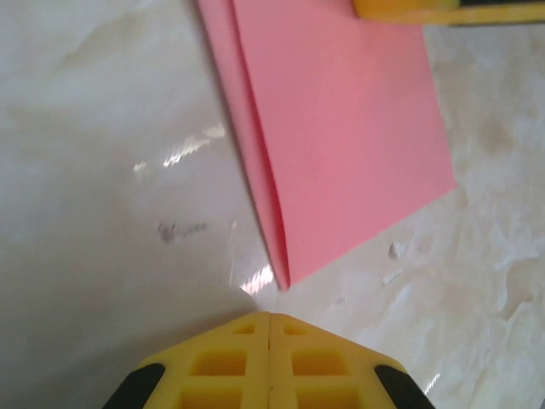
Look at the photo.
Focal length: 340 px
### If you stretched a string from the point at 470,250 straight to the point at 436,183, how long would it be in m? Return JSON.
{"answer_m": 0.039}

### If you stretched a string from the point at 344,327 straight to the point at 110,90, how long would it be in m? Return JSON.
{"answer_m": 0.097}

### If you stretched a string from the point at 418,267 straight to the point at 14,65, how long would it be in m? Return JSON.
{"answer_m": 0.137}

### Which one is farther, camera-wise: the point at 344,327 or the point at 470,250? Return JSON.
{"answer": "point at 470,250"}

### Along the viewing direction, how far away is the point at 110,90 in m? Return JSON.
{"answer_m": 0.075}

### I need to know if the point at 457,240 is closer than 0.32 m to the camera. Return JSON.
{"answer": true}

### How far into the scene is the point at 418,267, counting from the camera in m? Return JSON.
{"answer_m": 0.130}

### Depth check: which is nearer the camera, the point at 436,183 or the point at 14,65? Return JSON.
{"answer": "point at 14,65"}

